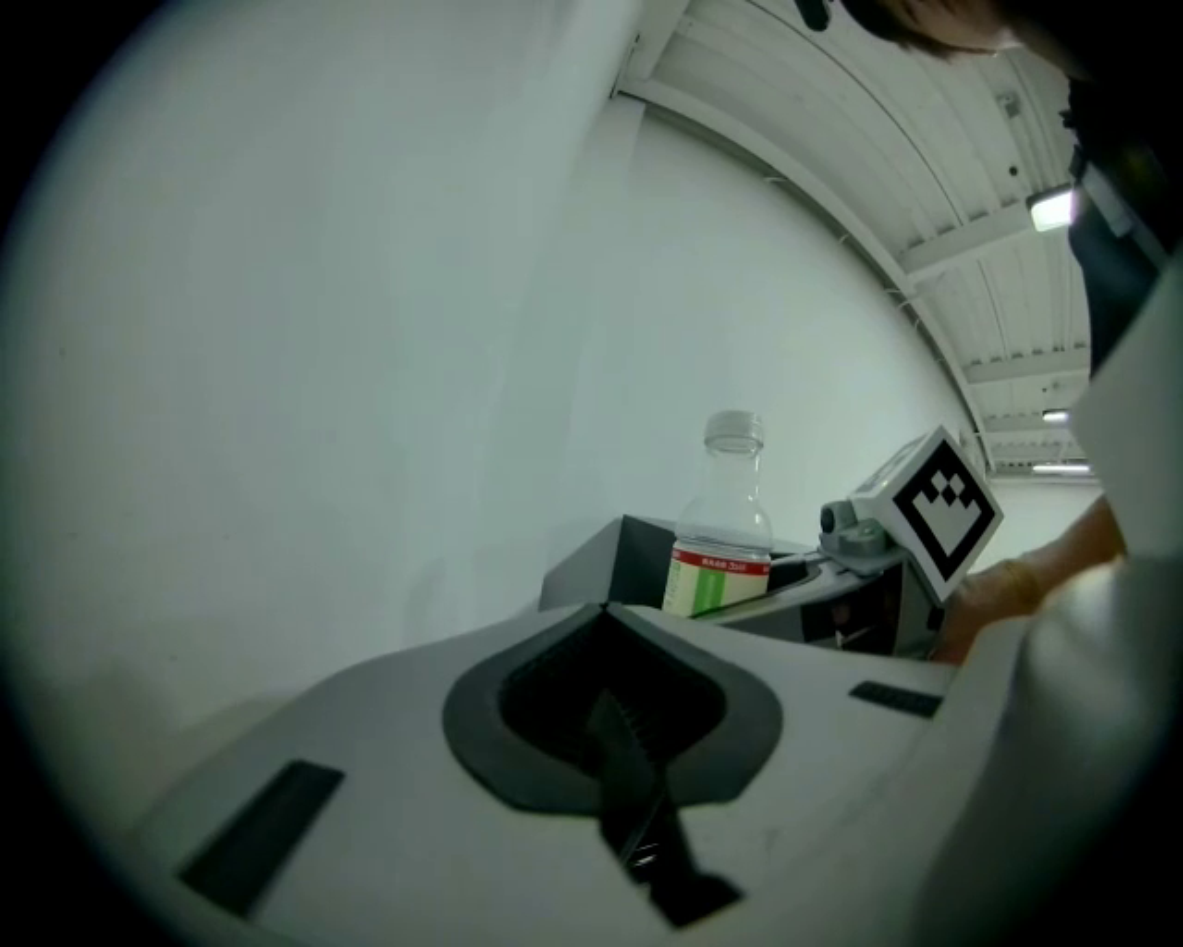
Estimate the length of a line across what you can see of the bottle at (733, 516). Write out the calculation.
True size ~ 5.2 cm
Edges: (686, 509), (767, 522)
Size in the image = sqrt((767 - 686)**2 + (522 - 509)**2) = 82 px
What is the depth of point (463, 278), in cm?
49.0
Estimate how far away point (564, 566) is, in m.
0.631
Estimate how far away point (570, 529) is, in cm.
63.4
